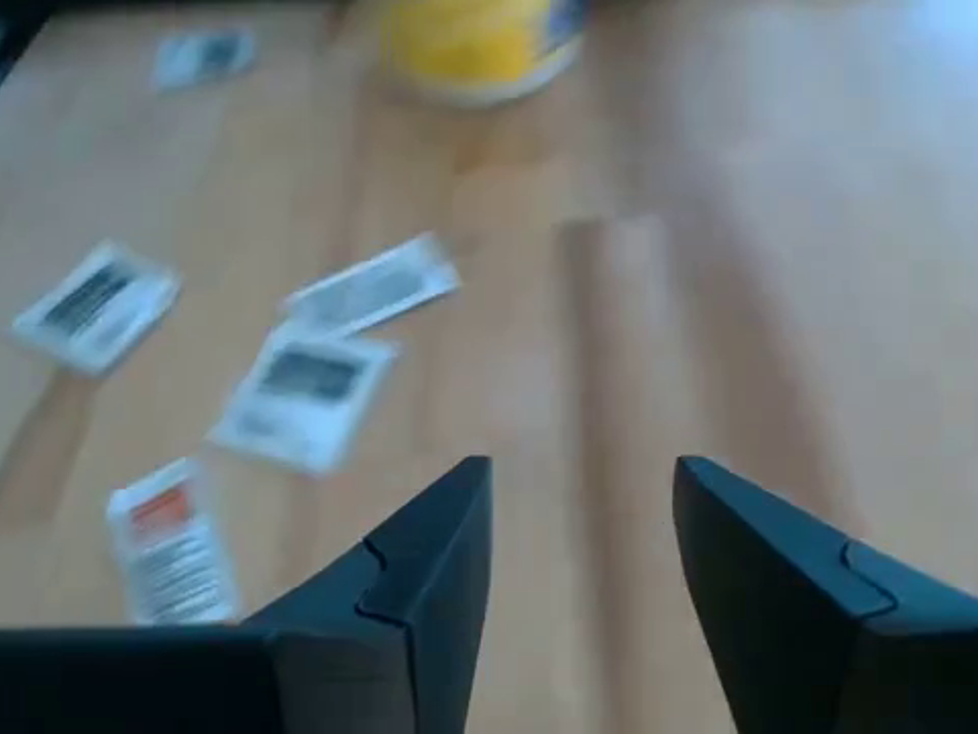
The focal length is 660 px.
### Does the small white packet seen at [90, 319] need moving right or left to be centred horizontally in the frame?
A: right
B: left
A

### Which direction in the image, down or up, should the white printed packet seen at [172, 557] be moved toward the small white packet seen at [90, 319]?
A: up
B: down
A

### From the camera's view, does the gripper sit left or right of the white printed packet seen at [172, 557]?
A: right
B: left
A

### Does the gripper undershoot the white printed packet seen at [172, 557] with its fingertips when it advances 50 mm in its pointing direction?
A: No
B: Yes
B

